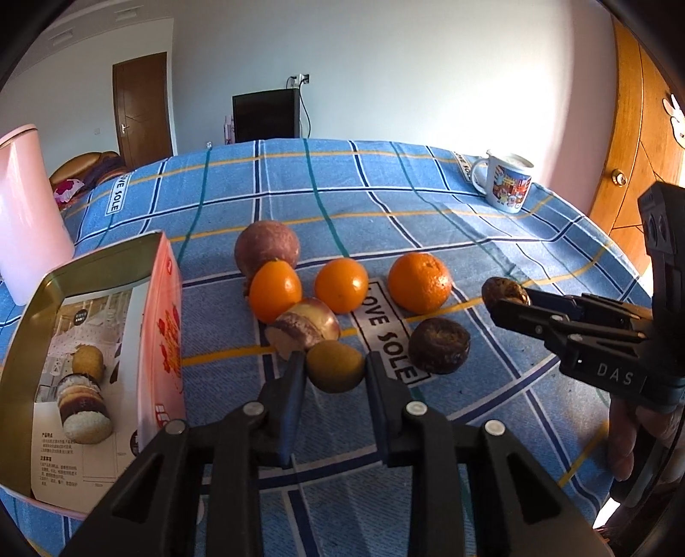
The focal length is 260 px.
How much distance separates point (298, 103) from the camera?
4.077 feet

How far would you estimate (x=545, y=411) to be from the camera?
11.9cm

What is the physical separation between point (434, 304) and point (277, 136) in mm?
1704

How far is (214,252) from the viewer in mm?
226

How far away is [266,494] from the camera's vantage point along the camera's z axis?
9.0cm

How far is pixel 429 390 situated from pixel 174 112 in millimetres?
4523

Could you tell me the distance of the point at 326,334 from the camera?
0.135m

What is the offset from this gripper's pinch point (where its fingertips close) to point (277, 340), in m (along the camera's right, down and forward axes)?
(-0.031, -0.009, 0.008)

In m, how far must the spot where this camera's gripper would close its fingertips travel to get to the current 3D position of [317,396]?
0.022

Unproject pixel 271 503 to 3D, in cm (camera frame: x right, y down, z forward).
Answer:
(-2.9, 9.4, 8.7)

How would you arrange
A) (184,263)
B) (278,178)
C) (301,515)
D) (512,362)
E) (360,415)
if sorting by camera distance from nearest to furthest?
(301,515)
(360,415)
(512,362)
(184,263)
(278,178)

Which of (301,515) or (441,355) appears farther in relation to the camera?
(441,355)

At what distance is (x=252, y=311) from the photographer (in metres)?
0.176

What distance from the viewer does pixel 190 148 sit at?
9.206 feet

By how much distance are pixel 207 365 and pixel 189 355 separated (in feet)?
0.056

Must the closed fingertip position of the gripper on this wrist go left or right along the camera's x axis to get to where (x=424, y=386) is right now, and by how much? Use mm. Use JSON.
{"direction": "right", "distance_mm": 52}

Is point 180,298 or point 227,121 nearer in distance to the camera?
point 180,298

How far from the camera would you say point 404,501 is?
8.9 cm

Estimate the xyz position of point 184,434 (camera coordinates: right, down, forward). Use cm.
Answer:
(-4.5, 4.2, 6.1)

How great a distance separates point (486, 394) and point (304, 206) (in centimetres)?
27.4

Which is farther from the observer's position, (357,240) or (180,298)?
(357,240)

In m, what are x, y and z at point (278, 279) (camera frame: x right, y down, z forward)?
(-0.034, -0.008, 0.155)

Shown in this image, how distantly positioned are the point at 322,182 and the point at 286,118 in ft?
4.490

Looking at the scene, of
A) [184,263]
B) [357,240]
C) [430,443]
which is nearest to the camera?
[430,443]

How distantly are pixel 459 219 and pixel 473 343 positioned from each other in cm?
20.3

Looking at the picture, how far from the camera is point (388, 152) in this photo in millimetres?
392

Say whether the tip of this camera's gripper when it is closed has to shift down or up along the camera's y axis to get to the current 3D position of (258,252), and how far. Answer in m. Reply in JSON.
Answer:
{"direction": "up", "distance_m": 0.062}
